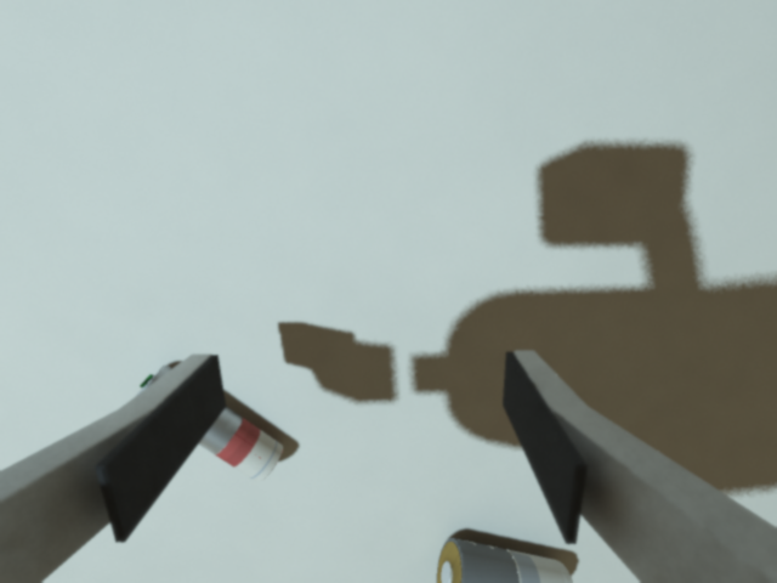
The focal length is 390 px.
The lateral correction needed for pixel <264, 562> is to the left.
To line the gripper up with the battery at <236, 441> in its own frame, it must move 1.4 inches down.
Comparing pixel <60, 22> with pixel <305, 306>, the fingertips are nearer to pixel <305, 306>.
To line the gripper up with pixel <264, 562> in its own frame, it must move 4.4 inches down.
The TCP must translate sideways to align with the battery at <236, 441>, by 1.8 inches left.
